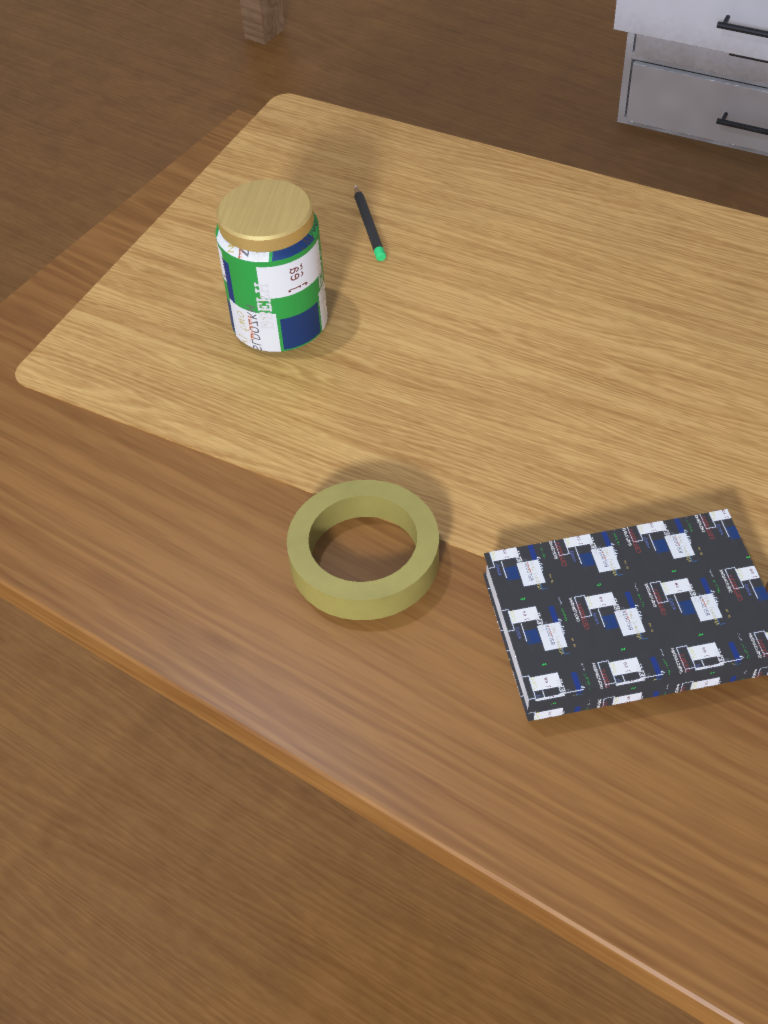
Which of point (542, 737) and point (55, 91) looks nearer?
point (542, 737)

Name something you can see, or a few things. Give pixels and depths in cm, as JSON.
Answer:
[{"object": "book", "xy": [629, 613], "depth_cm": 83.8}, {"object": "jar", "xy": [272, 265], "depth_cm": 96.5}]

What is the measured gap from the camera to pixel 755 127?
8.173 ft

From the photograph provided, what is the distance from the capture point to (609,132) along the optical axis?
2645 mm

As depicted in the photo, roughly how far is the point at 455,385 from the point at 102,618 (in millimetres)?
331

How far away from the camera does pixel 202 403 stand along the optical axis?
1009 mm

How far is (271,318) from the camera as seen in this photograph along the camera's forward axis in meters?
1.006

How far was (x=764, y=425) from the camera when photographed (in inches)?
38.23

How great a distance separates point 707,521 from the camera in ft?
2.900

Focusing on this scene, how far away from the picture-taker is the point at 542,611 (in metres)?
0.842

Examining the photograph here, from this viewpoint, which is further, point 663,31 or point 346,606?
point 663,31

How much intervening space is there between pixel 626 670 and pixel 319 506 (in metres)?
0.245

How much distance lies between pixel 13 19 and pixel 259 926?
231.5cm

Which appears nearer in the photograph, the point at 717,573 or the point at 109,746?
the point at 717,573

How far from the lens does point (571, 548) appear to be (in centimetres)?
87.4

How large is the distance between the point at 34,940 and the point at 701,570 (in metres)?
1.120

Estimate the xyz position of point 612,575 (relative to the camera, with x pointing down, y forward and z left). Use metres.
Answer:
(0.043, 0.858, -0.154)

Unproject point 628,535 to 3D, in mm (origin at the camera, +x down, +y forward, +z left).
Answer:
(16, 879, -169)
